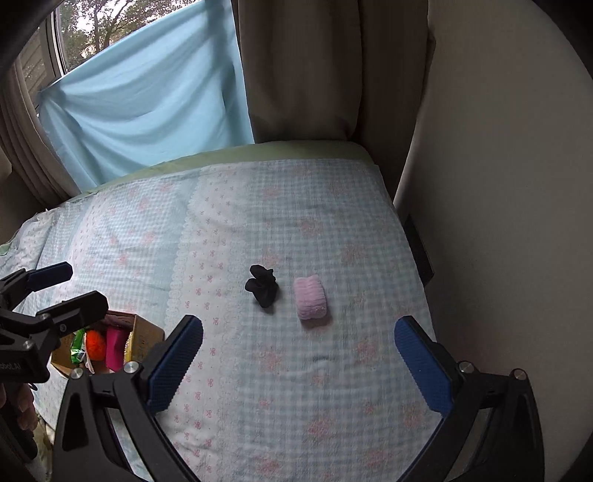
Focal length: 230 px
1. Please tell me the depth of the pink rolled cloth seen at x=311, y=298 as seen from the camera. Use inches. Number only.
15.1
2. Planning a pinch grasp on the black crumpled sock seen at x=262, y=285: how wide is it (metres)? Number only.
0.061
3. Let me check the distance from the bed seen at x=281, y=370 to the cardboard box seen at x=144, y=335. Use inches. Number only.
10.3
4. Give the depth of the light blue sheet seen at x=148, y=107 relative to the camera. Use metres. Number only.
0.695
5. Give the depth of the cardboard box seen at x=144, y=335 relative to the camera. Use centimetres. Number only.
33.2
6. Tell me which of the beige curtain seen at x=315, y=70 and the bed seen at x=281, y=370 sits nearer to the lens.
bed
